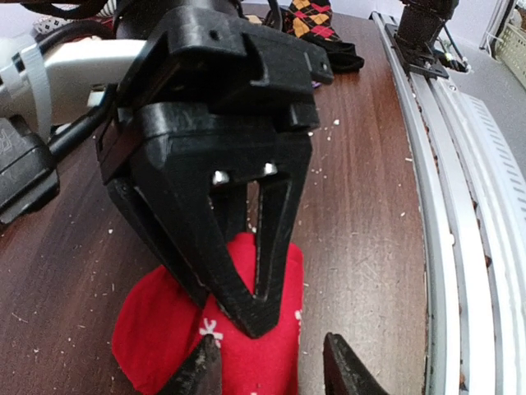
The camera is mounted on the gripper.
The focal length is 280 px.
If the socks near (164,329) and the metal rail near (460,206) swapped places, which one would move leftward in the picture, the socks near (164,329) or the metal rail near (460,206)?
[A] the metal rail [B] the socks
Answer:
A
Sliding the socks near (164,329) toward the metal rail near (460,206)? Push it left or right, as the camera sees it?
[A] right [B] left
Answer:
A
